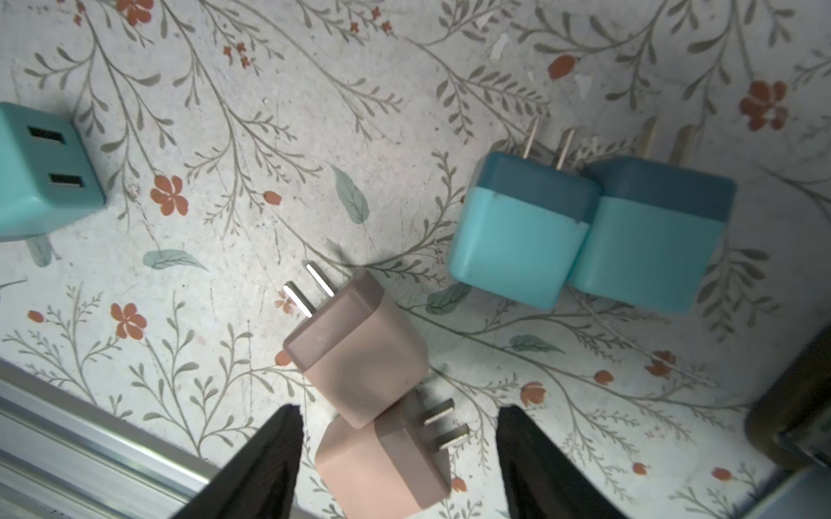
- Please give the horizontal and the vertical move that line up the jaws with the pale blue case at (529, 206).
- right: 42 millimeters, up: 57 millimeters
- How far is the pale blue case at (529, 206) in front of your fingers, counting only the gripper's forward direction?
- roughly 33 millimeters
